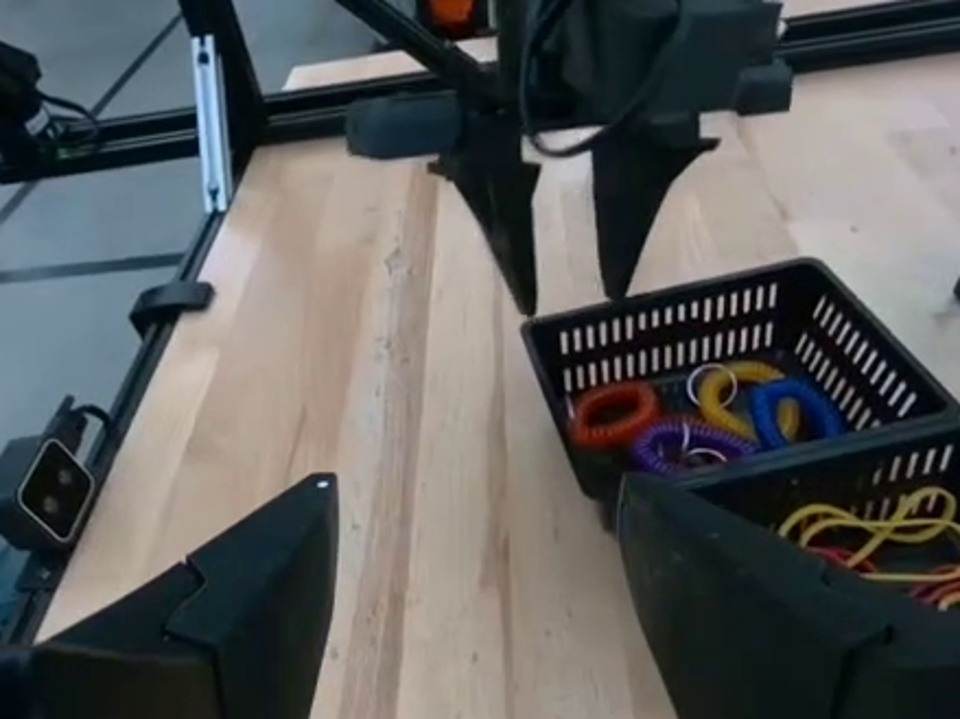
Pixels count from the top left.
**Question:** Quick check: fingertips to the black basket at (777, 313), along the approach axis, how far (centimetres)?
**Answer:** Looks like 26.1 centimetres.

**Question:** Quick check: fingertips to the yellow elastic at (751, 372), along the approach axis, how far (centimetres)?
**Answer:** Looks like 24.9 centimetres.

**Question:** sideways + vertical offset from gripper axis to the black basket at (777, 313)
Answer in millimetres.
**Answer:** To line the gripper up with the black basket at (777, 313) in its own frame, it should move 181 millimetres to the right and 41 millimetres down.

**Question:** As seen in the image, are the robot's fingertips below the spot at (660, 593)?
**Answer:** No.

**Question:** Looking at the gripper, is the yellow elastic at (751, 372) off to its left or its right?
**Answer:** Right, no doubt.

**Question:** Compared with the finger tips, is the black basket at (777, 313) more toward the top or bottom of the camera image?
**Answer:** The black basket at (777, 313) is nearer the top of the camera image than the finger tips.

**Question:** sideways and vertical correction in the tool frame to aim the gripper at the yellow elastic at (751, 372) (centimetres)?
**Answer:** It's 16.7 centimetres to the right and 7.0 centimetres down in the gripper's frame.

